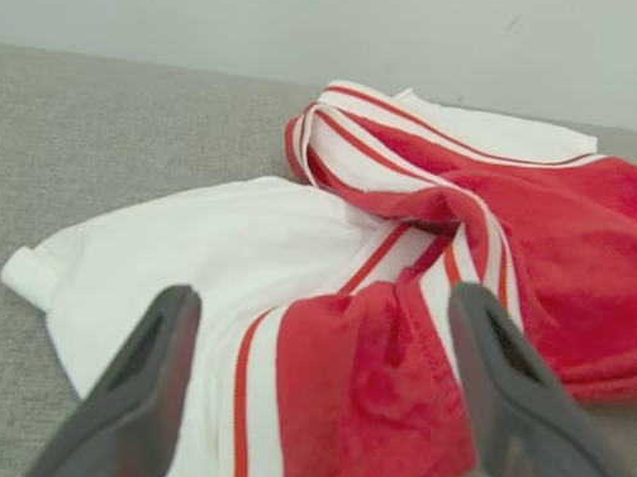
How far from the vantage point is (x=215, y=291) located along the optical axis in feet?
0.66

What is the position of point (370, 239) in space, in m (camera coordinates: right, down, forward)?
(0.018, 0.000, 0.230)

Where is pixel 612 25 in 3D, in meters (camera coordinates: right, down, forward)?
(0.318, -0.232, 0.675)

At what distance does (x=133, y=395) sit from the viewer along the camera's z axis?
79mm

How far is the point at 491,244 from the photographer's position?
19.1cm

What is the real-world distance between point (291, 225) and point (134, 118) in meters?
0.13

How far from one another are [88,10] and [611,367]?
0.59 m

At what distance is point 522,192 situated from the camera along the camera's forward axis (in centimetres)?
23.9

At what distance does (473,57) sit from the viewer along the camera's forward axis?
2.242ft

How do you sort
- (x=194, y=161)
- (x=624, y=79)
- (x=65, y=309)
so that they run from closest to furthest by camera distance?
1. (x=65, y=309)
2. (x=194, y=161)
3. (x=624, y=79)

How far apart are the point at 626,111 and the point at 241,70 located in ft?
1.51

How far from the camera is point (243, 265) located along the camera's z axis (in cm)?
21.2

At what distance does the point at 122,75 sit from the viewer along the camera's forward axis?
36.5 cm

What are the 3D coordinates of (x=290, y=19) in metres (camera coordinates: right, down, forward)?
(-0.031, -0.226, 0.636)

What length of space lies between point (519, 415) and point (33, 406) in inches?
5.69

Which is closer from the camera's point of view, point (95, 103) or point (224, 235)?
point (224, 235)

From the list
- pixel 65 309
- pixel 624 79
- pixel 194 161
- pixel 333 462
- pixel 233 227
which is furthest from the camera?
pixel 624 79

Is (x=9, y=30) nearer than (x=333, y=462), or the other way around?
(x=333, y=462)

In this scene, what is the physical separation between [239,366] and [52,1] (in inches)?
22.18

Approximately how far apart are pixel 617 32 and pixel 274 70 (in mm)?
380

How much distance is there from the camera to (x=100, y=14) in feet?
2.01

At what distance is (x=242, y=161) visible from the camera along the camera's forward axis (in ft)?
0.96

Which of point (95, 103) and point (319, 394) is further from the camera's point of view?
point (95, 103)
